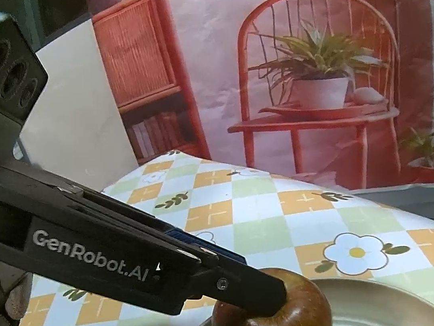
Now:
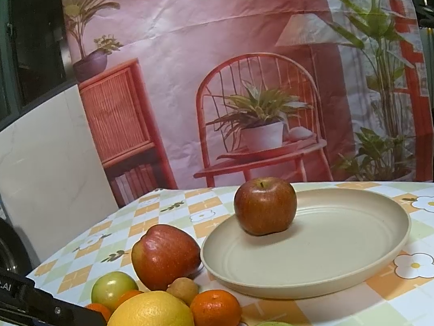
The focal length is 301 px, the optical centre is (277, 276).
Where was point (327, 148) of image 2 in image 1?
[399, 118]
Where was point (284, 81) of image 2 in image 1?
[356, 28]
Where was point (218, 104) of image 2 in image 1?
[266, 46]
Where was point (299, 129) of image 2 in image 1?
[368, 90]
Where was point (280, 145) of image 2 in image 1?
[342, 105]
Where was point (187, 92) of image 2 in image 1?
[229, 24]
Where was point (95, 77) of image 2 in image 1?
[111, 8]
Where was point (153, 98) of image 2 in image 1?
[182, 33]
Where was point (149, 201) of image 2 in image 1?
[153, 176]
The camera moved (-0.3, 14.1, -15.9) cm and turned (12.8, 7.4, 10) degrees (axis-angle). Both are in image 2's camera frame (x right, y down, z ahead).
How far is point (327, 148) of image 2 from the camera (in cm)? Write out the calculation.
In image 1: (399, 118)
Lens distortion: too large to triangulate
Depth: about 97.6 cm
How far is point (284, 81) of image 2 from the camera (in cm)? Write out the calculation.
In image 1: (356, 28)
Lens distortion: too large to triangulate
Depth: about 81.7 cm
